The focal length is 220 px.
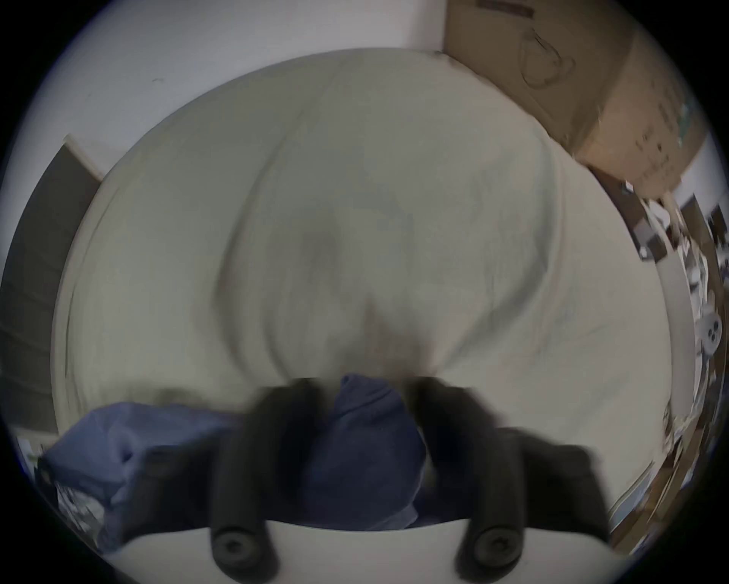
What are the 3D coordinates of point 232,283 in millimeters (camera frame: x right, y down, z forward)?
(-82, -6, 118)

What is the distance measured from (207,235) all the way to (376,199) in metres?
0.126

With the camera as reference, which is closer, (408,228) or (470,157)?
(408,228)

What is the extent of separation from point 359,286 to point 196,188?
190 mm

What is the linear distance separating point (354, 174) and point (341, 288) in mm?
84

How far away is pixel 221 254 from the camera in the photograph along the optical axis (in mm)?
123

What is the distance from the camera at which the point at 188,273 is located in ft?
0.396

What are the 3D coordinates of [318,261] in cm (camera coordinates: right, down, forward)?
(-2.6, -1.7, 11.8)

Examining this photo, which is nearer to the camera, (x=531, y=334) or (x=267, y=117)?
(x=531, y=334)

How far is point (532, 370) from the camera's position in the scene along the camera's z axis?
0.309 feet

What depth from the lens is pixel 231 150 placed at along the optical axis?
0.164 m

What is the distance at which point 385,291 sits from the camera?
111mm

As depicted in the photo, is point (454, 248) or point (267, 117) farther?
point (267, 117)

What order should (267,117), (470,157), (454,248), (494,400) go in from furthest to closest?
(267,117), (470,157), (454,248), (494,400)

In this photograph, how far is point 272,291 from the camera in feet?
0.384

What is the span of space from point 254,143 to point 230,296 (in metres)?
0.159

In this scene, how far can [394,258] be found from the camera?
116 millimetres

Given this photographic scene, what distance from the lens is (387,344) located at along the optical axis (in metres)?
0.105

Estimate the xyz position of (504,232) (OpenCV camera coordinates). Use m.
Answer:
(0.093, -0.040, 0.120)

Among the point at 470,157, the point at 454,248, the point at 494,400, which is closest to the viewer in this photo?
the point at 494,400

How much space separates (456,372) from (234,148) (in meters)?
0.272

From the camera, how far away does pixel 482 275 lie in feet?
0.366

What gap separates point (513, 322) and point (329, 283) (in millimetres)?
107
